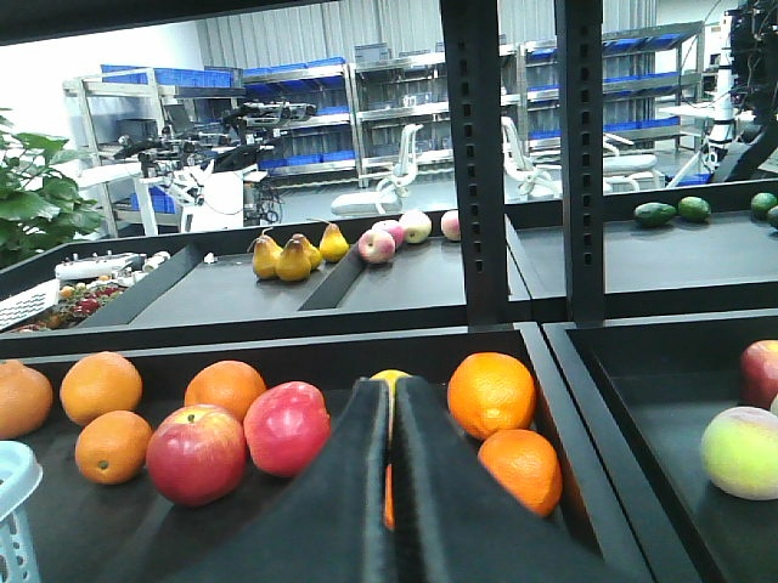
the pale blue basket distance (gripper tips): 39.2 centimeters.
